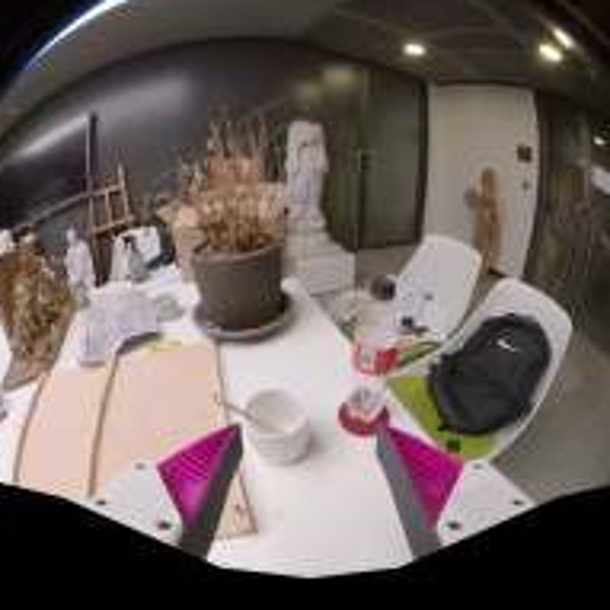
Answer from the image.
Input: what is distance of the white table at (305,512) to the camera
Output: ~1.0 ft
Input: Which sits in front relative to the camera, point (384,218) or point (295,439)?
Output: point (295,439)
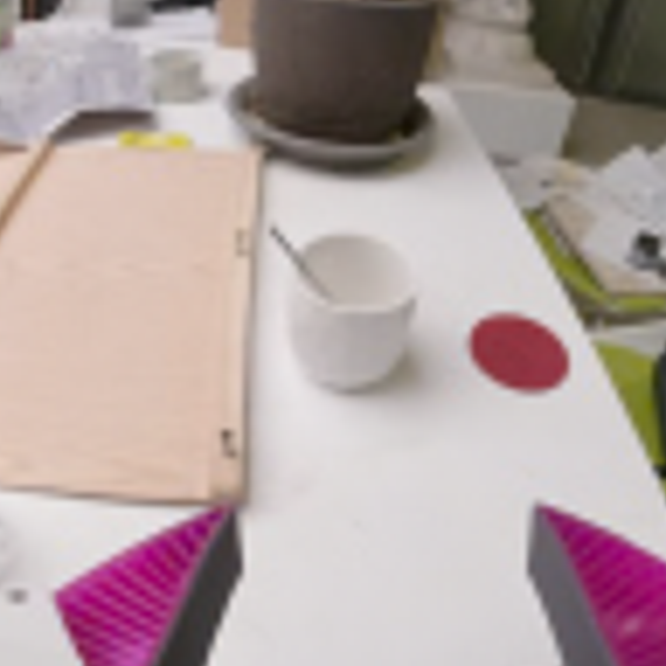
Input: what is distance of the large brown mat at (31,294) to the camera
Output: ~1.6 ft
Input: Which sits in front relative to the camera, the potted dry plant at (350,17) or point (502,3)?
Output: the potted dry plant at (350,17)
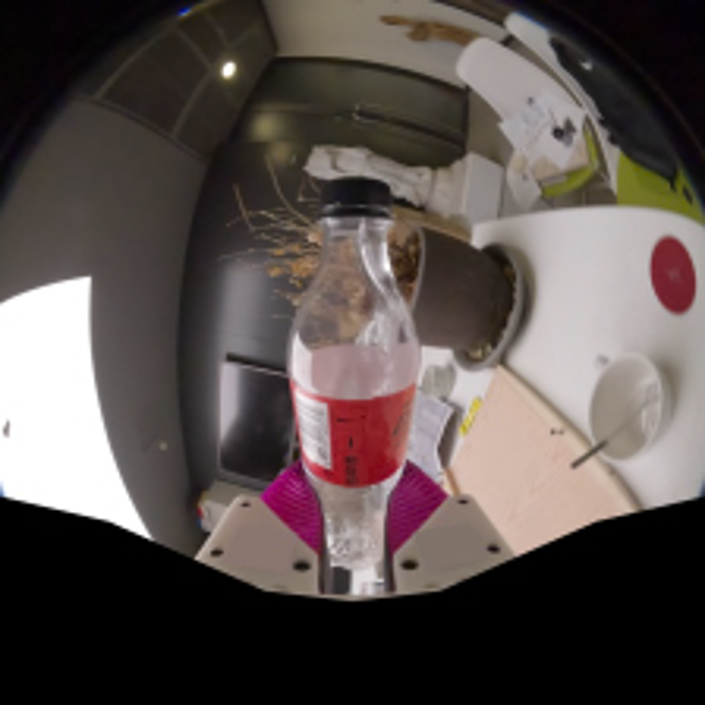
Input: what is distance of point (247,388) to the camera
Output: ~8.9 ft
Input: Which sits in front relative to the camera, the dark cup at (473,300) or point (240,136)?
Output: the dark cup at (473,300)
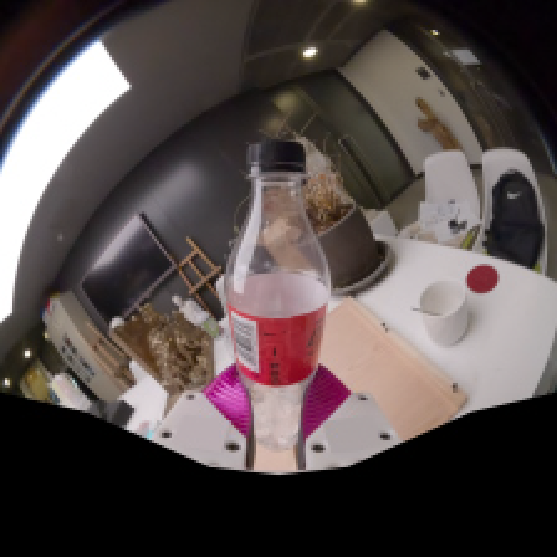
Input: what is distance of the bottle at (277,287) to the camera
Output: ~0.3 ft
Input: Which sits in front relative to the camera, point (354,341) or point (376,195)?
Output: point (354,341)
